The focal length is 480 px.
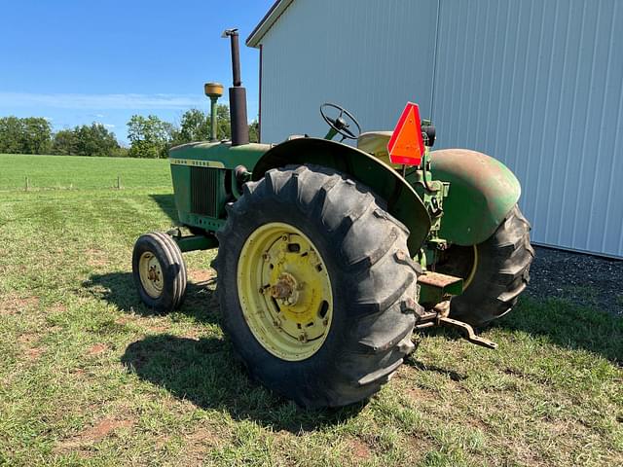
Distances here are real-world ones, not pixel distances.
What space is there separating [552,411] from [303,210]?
1767 mm

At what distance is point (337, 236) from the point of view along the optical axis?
227 centimetres

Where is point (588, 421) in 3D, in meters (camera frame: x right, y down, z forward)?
(1.47, 1.00, 2.56)

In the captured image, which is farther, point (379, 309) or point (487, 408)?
point (487, 408)

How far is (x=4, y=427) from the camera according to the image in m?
2.40

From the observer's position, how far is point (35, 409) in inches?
102

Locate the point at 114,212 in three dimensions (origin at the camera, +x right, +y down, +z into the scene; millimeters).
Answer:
(-4270, -453, 10430)

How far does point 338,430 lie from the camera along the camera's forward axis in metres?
2.42

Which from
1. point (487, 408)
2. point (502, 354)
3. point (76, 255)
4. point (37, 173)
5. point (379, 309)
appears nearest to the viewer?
point (379, 309)

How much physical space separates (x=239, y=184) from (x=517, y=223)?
230cm

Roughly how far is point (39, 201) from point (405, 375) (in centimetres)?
1217

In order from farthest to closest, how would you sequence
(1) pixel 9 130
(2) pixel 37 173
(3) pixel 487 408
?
1. (1) pixel 9 130
2. (2) pixel 37 173
3. (3) pixel 487 408

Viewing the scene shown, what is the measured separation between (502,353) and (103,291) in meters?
3.66

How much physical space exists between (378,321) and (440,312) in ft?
3.09

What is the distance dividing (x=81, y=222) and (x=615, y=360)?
859 cm

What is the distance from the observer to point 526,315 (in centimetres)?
411

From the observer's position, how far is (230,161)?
436cm

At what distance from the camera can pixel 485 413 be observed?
103 inches

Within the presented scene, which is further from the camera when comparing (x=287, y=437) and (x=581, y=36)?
(x=581, y=36)

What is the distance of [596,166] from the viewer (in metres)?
6.39

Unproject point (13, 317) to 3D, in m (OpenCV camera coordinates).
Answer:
(-2.46, 0.69, 3.97)

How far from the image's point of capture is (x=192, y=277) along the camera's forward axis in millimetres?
5379

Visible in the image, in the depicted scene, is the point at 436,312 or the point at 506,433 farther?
the point at 436,312
